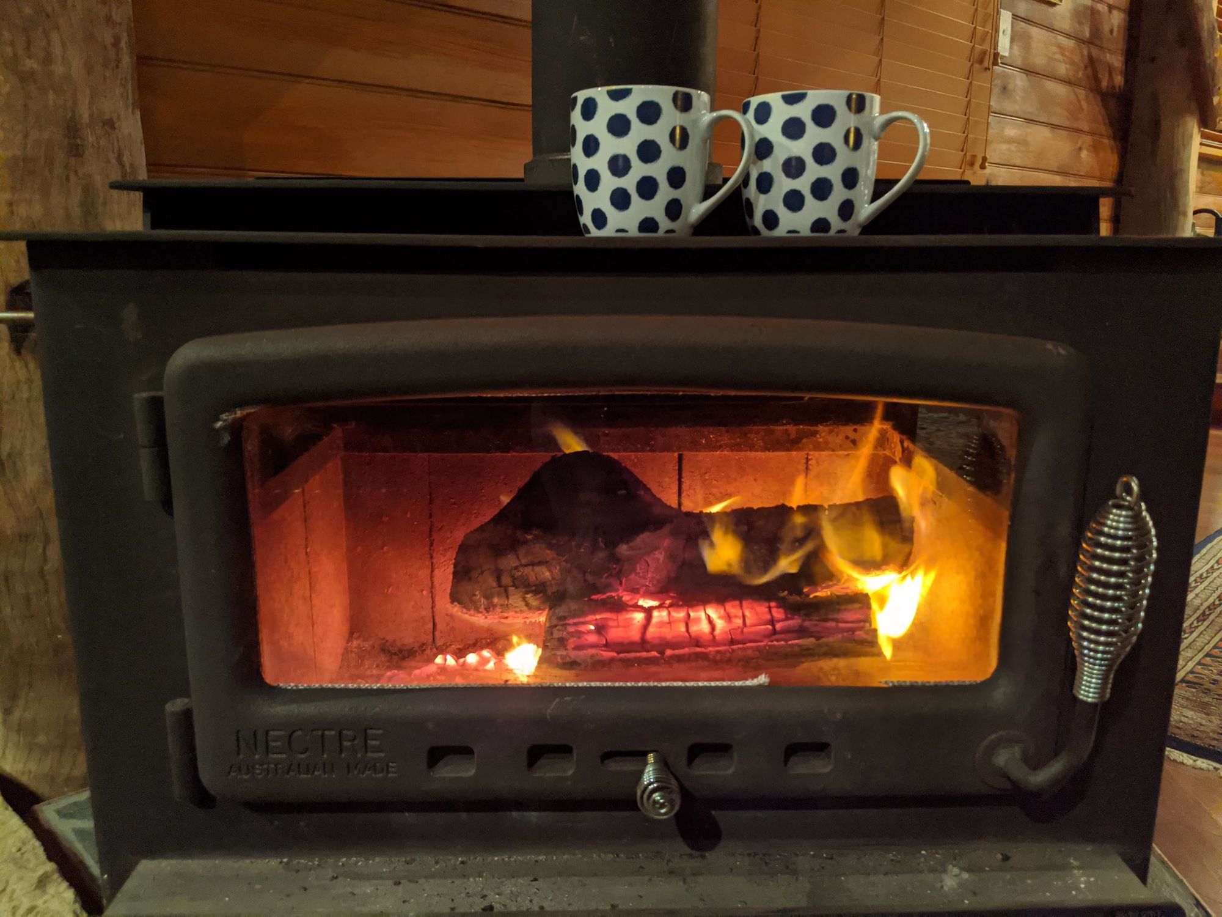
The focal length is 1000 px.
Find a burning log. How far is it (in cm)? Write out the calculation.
Position in the image: (669, 557)
Opposite edges: (460, 546), (900, 565)
Span in pixels = √((900 - 460)² + (565 - 546)²) = 440 px
True span ≈ 32.7 cm
Depth = focal length · true span / span in pixels = 1000 · 32.7 / 440 = 74.3 cm
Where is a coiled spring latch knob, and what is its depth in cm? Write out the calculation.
Position in the image: (1111, 588)
Opposite edges: (1089, 700), (1133, 478)
Span in pixels = √((1133 - 1089)² + (700 - 478)²) = 226 px
True span ≈ 13.4 cm
Depth = focal length · true span / span in pixels = 1000 · 13.4 / 226 = 59.3 cm
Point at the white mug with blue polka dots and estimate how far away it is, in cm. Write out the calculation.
Position in the image: (819, 161)
Opposite edges: (743, 193), (921, 120)
Span in pixels = √((921 - 743)² + (193 - 120)²) = 192 px
True span ≈ 11.7 cm
Depth = focal length · true span / span in pixels = 1000 · 11.7 / 192 = 60.9 cm
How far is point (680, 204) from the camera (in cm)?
61.5
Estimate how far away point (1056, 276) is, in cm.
59.9
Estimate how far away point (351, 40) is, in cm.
96.3
